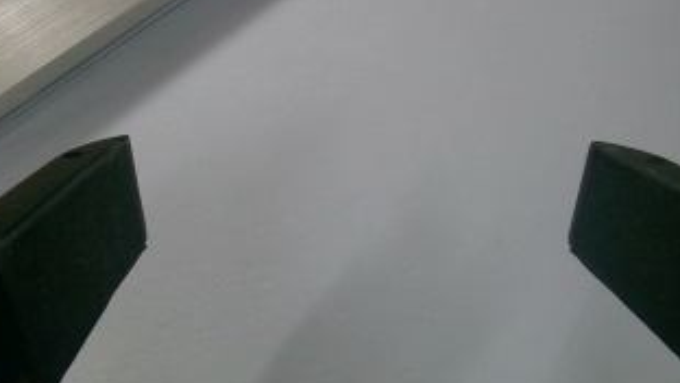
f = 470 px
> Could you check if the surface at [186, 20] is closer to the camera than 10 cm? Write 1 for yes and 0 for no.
0
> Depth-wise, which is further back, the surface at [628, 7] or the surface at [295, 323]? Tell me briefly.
The surface at [628, 7] is the more distant one.
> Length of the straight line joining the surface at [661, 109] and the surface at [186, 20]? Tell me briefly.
About 22.6 cm.
